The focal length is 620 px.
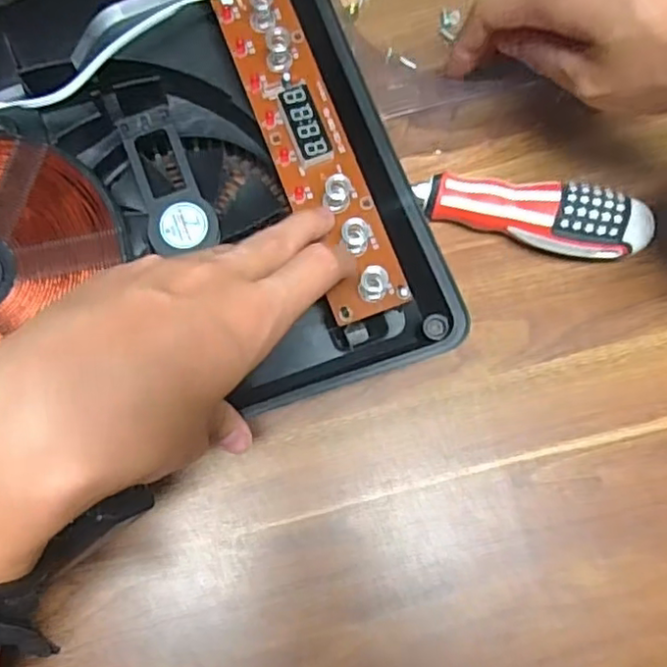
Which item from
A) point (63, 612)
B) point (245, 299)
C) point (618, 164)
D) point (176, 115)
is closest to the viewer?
point (245, 299)

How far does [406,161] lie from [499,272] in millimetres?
86

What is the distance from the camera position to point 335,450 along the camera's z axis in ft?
1.15

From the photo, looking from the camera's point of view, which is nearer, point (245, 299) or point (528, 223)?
point (245, 299)

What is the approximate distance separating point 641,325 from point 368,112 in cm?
19.1

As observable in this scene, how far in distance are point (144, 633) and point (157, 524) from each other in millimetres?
60

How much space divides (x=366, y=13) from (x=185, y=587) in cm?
36.3

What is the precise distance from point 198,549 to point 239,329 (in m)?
0.17

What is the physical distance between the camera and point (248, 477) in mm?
342

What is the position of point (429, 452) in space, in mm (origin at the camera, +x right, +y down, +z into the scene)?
(51, 68, 354)

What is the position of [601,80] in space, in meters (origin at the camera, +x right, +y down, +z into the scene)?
(0.111, -0.105, 0.301)

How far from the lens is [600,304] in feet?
1.25

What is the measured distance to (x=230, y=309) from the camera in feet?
0.74

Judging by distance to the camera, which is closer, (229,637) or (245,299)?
(245,299)

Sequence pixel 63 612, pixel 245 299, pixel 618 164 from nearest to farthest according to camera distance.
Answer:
pixel 245 299, pixel 63 612, pixel 618 164

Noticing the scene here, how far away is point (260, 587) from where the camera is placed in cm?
32.8

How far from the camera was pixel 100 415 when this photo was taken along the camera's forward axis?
17.5 cm

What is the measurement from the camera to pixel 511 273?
38.3 centimetres

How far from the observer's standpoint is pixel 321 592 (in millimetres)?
330

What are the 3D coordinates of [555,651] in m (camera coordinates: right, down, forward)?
(0.116, 0.170, 0.334)

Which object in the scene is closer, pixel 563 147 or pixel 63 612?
pixel 63 612

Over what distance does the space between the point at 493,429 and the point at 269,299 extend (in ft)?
0.58

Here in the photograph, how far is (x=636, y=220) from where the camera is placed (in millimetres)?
359
